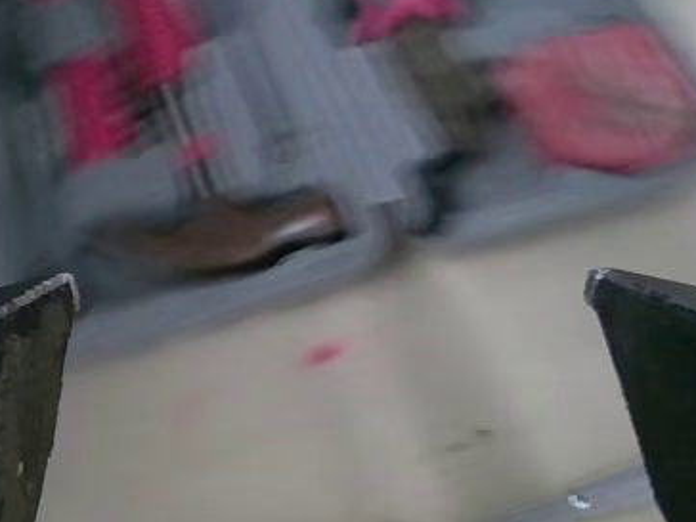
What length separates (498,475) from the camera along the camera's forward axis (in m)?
0.204

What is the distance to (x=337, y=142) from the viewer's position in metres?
0.238

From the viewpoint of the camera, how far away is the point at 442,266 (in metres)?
0.233

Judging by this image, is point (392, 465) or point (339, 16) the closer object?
point (392, 465)

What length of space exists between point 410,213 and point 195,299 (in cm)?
6.9

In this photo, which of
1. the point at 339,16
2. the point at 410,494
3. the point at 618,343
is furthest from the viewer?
the point at 339,16

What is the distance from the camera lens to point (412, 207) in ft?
0.751

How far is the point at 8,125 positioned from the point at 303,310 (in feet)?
0.379

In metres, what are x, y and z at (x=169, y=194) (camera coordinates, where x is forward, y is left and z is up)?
(0.226, 0.056, 0.021)

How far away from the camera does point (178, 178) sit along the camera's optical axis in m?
0.230

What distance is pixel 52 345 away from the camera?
88mm

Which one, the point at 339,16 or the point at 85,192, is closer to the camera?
the point at 85,192

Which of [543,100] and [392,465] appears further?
[543,100]

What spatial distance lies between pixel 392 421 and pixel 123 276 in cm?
8.9

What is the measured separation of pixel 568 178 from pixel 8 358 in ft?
0.645

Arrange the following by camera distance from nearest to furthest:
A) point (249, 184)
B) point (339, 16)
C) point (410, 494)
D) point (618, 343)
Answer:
point (618, 343) < point (410, 494) < point (249, 184) < point (339, 16)

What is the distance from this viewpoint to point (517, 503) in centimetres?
20.0

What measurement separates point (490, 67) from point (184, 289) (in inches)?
5.06

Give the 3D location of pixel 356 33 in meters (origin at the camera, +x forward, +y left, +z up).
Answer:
(0.260, -0.002, 0.079)

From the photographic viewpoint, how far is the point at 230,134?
0.239 metres

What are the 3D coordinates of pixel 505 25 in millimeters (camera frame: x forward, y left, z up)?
(267, -54, 82)

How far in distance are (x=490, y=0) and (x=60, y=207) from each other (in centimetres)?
16.7

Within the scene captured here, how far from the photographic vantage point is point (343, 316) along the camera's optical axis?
0.735ft
